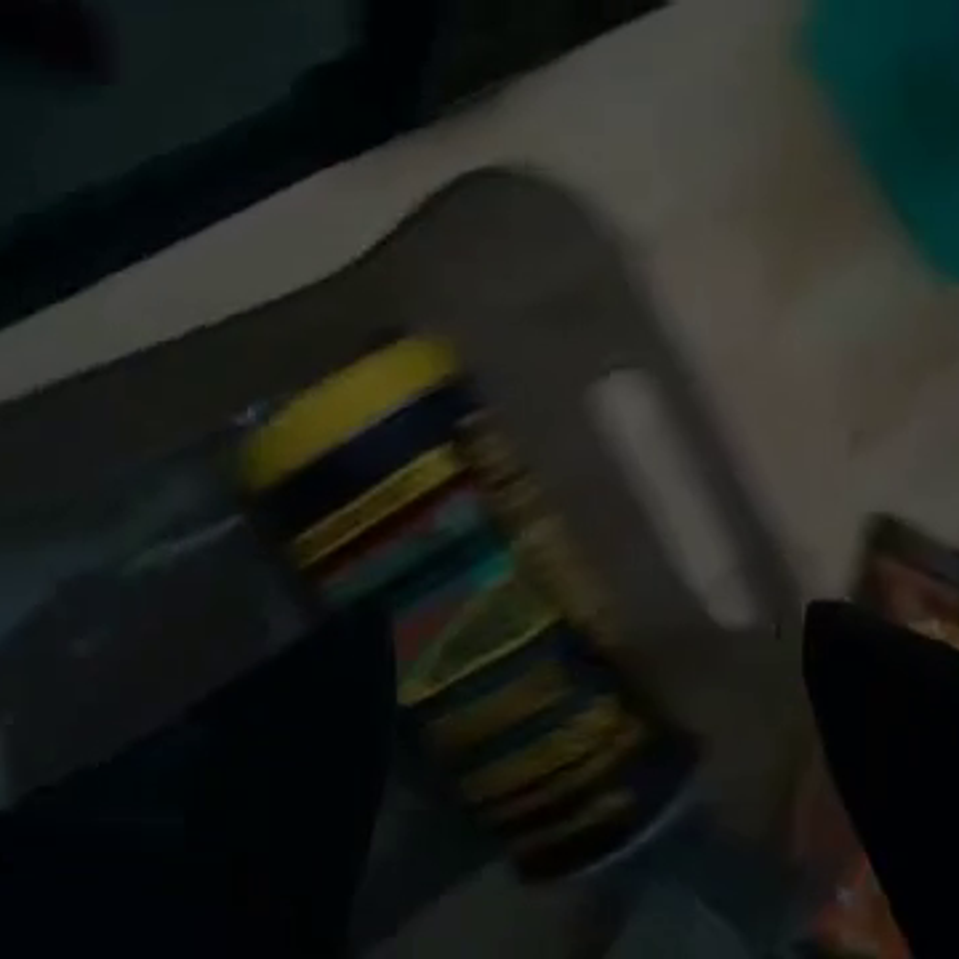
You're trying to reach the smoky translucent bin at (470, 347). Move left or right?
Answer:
The smoky translucent bin at (470, 347)? left.
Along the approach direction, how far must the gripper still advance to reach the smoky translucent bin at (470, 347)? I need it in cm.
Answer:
Something like 12.9 centimeters.
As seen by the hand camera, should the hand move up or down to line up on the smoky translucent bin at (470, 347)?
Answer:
Up in the wrist-cam view.
